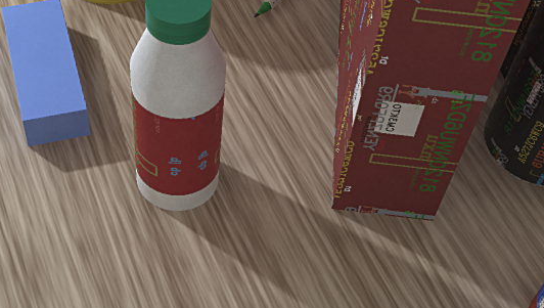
[request] Work out whether the bottle at (x=177, y=97) or the block at (x=45, y=73) is the more distant one. Answer in JSON.
[reply] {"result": "block"}
[request] How far from the camera would you say the surface at (x=207, y=154) is? Report lengths in centimeters. Answer in JSON.
[reply] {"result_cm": 44.0}
[request] Which is closer: the surface at (x=506, y=99), the surface at (x=437, y=51)? Answer in JSON.
[reply] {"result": "surface at (x=437, y=51)"}
